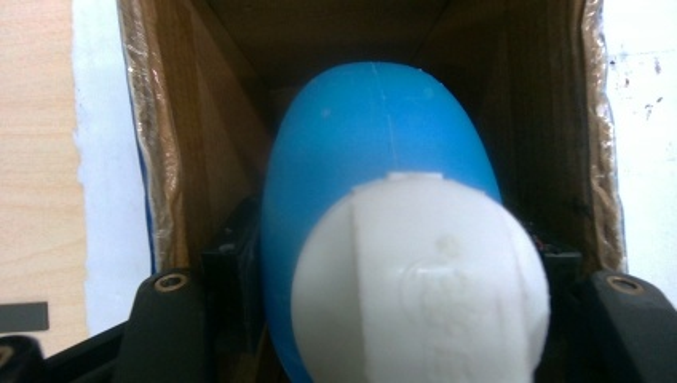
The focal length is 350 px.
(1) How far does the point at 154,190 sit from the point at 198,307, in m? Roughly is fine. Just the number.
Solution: 0.03
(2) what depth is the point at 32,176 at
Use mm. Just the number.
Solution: 239
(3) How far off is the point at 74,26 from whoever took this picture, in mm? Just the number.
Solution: 234
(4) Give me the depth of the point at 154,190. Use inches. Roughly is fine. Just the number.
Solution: 3
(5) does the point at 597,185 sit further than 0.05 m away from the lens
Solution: yes
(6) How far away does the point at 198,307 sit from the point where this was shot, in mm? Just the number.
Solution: 62
